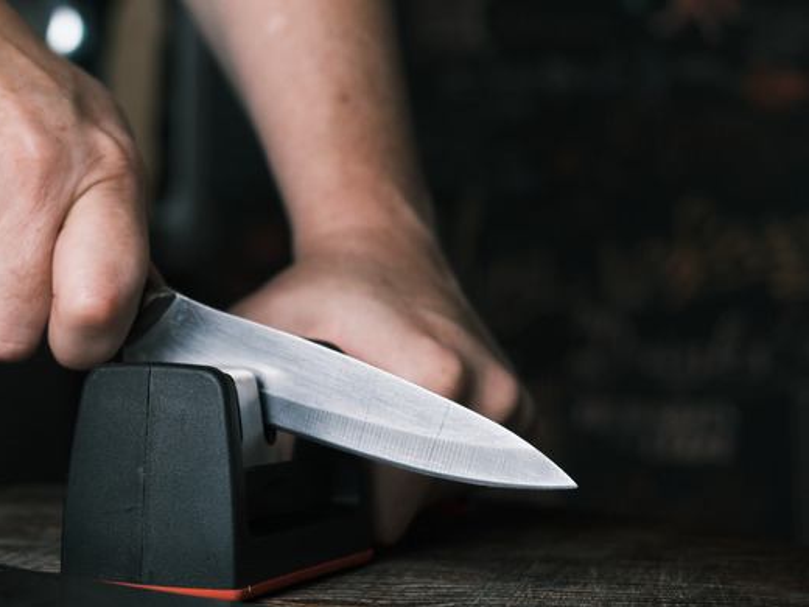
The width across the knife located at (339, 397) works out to 1.0 inches.
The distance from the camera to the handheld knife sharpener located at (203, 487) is 17.4 inches.
